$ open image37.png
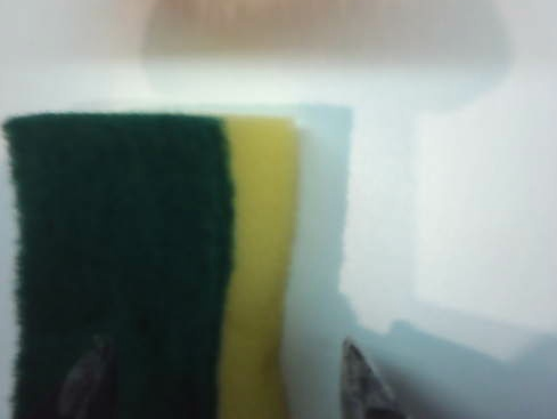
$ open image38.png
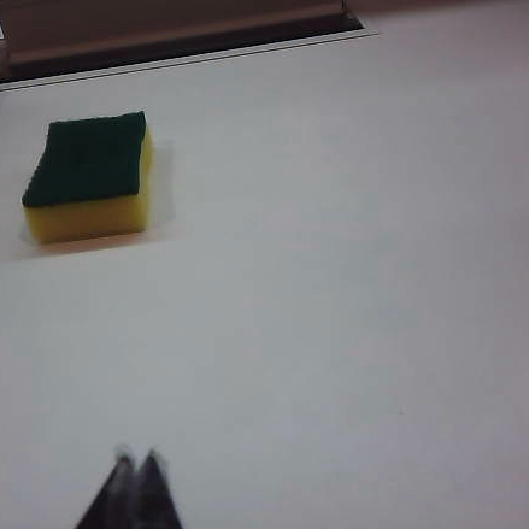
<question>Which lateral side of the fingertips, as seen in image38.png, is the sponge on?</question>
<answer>left</answer>
